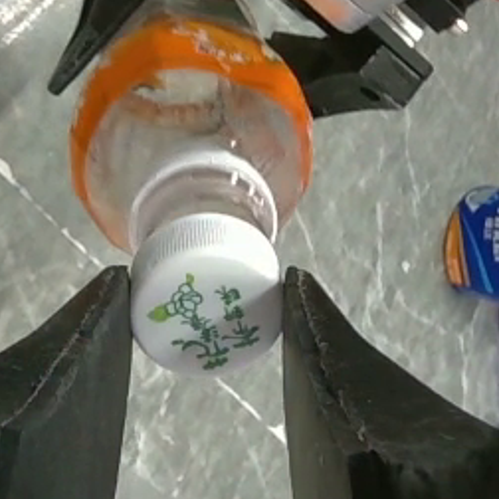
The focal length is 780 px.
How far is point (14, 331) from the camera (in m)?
0.458
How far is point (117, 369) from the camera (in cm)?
13.3
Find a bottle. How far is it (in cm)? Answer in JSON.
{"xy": [189, 141], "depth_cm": 18.0}
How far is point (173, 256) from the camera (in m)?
0.140
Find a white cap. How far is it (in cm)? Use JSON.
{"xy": [206, 286], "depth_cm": 14.1}
